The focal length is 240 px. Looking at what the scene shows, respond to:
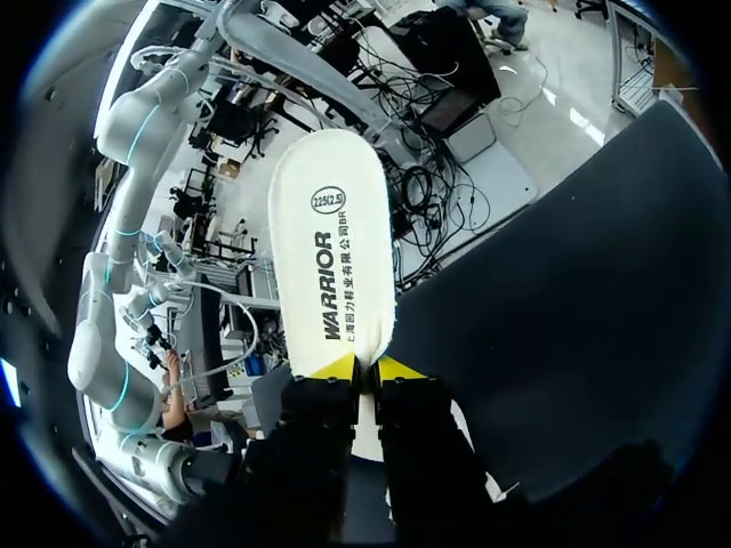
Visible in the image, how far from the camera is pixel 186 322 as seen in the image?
1266 millimetres

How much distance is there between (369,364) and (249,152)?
4.04m

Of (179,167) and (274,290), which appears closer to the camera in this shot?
(274,290)

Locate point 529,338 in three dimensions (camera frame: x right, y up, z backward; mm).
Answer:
(179, -77, -217)

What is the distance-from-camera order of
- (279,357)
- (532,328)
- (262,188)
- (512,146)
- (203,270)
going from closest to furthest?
(532,328)
(512,146)
(203,270)
(279,357)
(262,188)

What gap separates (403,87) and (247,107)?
2940mm

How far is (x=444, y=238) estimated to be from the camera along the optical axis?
3.343 ft

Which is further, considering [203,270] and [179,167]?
[179,167]

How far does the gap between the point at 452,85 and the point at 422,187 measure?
1.737ft

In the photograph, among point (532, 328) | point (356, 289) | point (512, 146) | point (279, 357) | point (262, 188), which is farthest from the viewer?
point (262, 188)

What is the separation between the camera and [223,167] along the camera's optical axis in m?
3.46

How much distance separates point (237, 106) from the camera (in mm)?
2382

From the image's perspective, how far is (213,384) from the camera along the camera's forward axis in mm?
881

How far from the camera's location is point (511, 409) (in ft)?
0.69

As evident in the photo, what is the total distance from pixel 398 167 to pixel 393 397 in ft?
4.00

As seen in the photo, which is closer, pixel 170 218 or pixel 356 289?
pixel 356 289

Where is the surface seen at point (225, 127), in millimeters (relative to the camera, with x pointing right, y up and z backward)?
(-1880, 1875, -2371)

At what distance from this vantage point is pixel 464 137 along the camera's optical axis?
828mm

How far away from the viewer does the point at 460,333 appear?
0.886 ft

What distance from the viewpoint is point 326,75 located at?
60.3cm

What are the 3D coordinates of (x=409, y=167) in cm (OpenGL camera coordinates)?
(20.3, 50.1, -110.1)

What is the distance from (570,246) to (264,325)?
2.05 metres

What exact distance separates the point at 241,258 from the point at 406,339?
1.85m
